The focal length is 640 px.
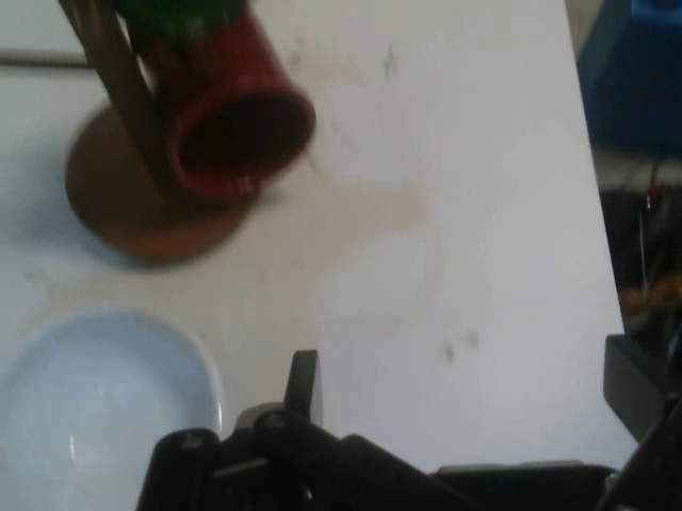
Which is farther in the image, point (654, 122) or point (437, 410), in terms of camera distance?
point (654, 122)

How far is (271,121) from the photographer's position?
463 millimetres

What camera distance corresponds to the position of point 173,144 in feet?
1.296

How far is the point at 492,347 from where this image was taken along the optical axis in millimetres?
464

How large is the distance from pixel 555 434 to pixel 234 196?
0.938ft

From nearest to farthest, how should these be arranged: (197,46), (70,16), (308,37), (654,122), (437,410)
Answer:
(70,16) < (197,46) < (437,410) < (308,37) < (654,122)

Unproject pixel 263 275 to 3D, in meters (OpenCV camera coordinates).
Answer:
(-0.059, 0.015, 0.487)

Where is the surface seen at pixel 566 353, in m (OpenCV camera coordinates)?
(0.160, 0.071, 0.462)

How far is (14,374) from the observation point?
424 mm

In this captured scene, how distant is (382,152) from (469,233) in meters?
0.098

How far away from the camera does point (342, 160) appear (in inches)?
20.63

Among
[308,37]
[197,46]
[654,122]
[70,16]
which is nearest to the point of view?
[70,16]

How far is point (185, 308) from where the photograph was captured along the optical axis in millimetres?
477

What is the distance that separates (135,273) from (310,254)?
0.132 m

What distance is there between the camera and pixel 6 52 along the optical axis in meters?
0.570

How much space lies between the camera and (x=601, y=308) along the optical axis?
1.556 feet

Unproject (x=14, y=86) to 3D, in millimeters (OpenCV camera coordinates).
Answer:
(-279, -144, 555)

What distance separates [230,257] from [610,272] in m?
0.286

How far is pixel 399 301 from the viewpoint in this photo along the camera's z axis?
477 mm

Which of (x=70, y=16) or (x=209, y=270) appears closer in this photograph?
(x=70, y=16)

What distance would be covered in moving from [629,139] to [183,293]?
81.8 centimetres

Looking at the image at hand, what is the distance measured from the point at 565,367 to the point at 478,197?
14.4cm

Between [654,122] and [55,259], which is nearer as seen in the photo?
[55,259]
